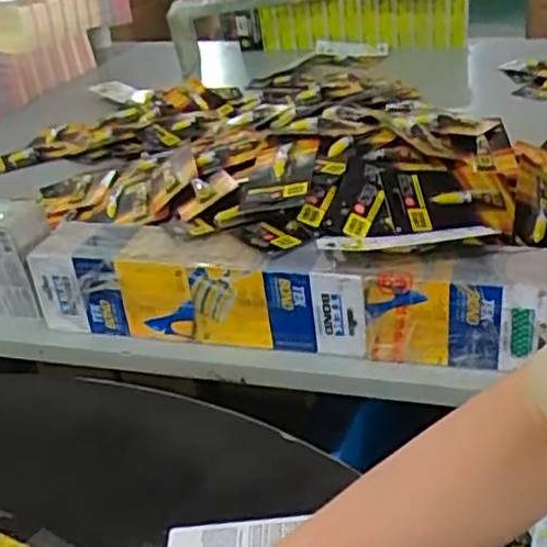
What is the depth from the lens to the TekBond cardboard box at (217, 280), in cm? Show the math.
Edges: (28, 269), (363, 299)
True span across the line of sight ~ 33.6 cm
Apparent span = sqrt((363 - 28)**2 + (299 - 269)**2) = 336 px
Focal length ~ 710 px
Depth = focal length * true span / apparent span = 710 * 33.6 / 336 = 71.0 cm
